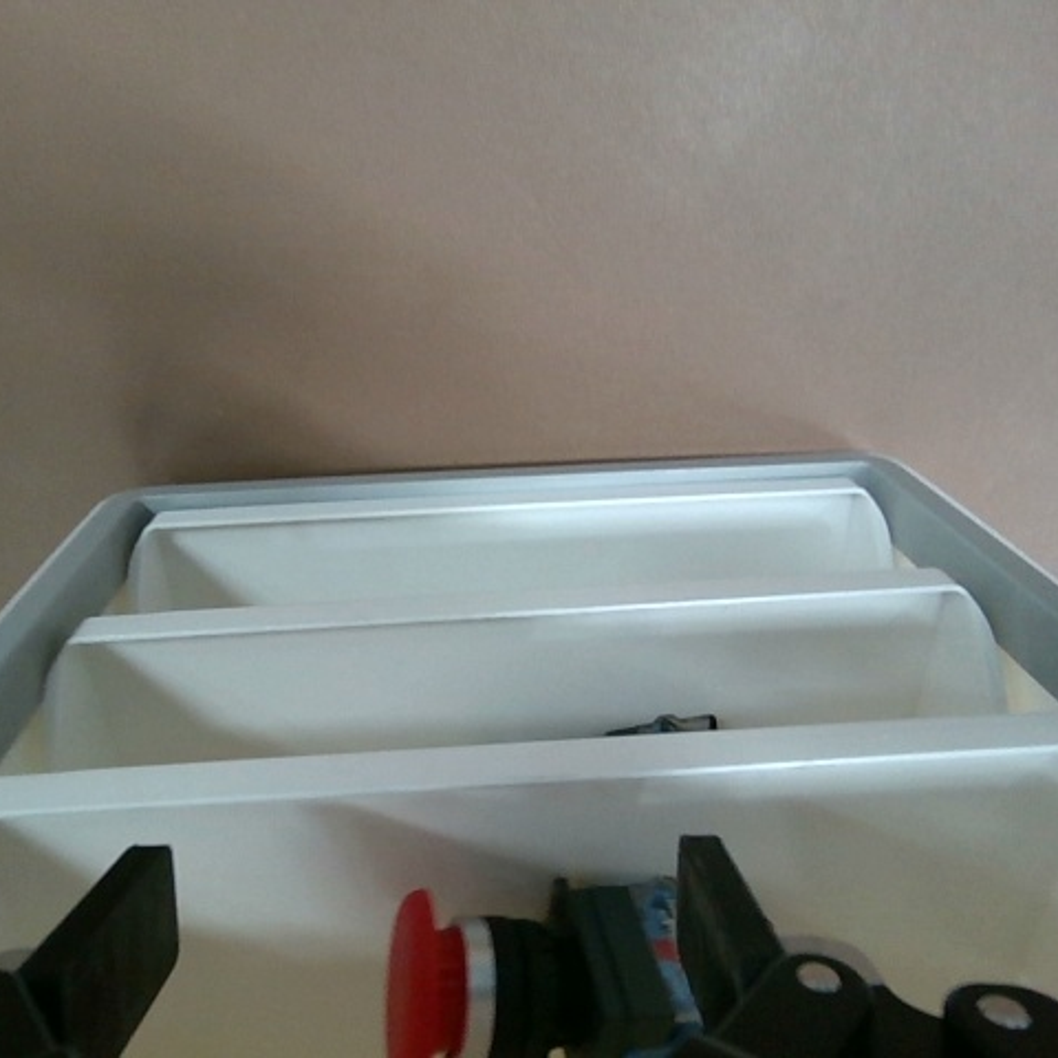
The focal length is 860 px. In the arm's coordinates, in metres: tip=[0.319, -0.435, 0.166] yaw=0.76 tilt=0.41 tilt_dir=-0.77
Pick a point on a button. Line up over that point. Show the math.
Button: at (501, 979)
Spot straight below the gripper: (433, 813)
Error right in the picture ≈ 0.013 m
Error up in the picture ≈ -0.023 m
Picture right, in the arm's axes = (cos(yaw), sin(yaw)) = (cos(0.76), sin(0.76)) = (0.725, 0.689)
Picture up, in the arm's axes = (-sin(yaw), cos(yaw)) = (-0.689, 0.725)
Move = error right × picture right + error up × picture up = 0.013 × (0.725, 0.689) + (-0.023) × (-0.689, 0.725) = (0.025, -0.008) m
New position = tip + move = (0.319, -0.435) + (0.025, -0.008) = (0.344, -0.443) m
Length of the move = √(0.025² + (-0.008)²) = 0.026 m
Already lined up (within 0.02 m)? 0.026 ≥ 0.02, so no
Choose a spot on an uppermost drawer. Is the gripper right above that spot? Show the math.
Uppermost drawer: at (547, 774)
Spot straight below the gripper: (433, 813)
Error right in the picture ≈ 0.024 m
Error up in the picture ≈ 0.008 m
Picture right, in the arm's axes = (cos(yaw), sin(yaw)) = (cos(0.76), sin(0.76)) = (0.725, 0.689)
Picture up, in the arm's axes = (-sin(yaw), cos(yaw)) = (-0.689, 0.725)
Move = error right × picture right + error up × picture up = 0.024 × (0.725, 0.689) + 0.008 × (-0.689, 0.725) = (0.012, 0.022) m
New position = tip + move = (0.319, -0.435) + (0.012, 0.022) = (0.331, -0.413) m
Length of the move = √(0.012² + 0.022²) = 0.025 m
Lined up (within 0.02 m)? 0.025 ≥ 0.02, so no
